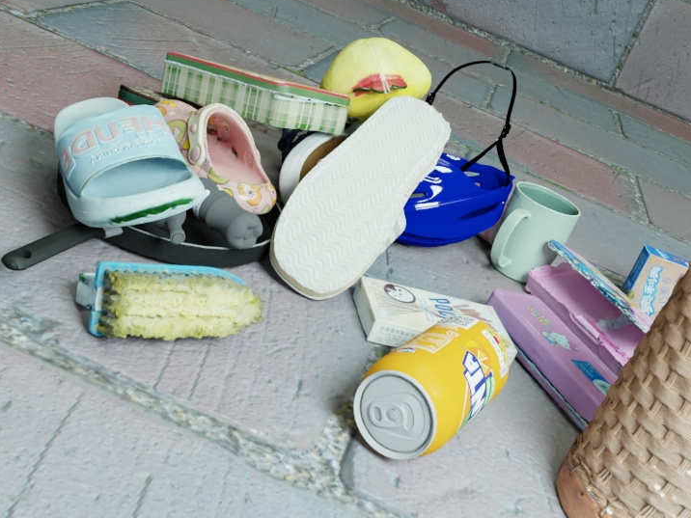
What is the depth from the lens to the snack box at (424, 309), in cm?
85.8
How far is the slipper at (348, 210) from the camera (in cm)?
90.8
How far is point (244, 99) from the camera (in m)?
0.960
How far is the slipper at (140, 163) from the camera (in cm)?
78.0
